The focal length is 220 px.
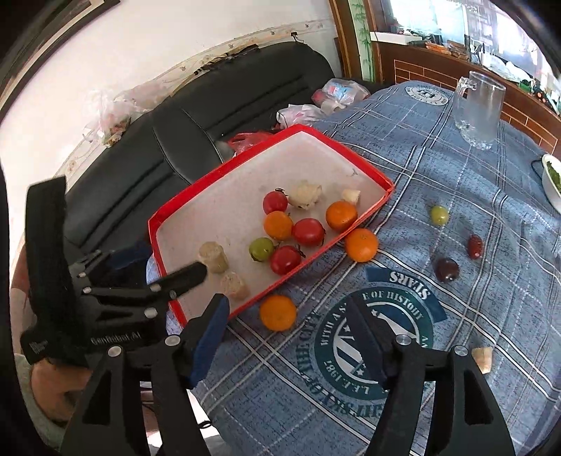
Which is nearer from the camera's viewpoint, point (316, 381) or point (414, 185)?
point (316, 381)

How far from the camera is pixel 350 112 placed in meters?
0.39

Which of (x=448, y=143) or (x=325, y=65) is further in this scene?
(x=325, y=65)

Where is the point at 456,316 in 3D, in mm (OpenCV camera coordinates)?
(178, 79, 162)

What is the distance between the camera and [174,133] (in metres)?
0.74

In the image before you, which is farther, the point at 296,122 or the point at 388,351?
the point at 296,122

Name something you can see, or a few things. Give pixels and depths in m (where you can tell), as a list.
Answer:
- worktop (491, 316)
- red tray (349, 154): 0.281 m

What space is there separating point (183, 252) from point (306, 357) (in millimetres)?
209

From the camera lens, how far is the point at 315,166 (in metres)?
0.31

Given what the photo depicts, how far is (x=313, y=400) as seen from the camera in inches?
6.39

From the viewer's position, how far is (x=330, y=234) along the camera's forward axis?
246 mm

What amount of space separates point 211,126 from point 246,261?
2.681 ft

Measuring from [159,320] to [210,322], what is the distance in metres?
0.04

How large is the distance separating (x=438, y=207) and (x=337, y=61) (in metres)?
1.64

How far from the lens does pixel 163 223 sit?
0.990 feet

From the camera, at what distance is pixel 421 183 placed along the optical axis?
10.15 inches

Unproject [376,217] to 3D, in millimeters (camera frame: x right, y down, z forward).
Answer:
(112, -30, 249)

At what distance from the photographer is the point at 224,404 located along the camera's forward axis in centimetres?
16.8
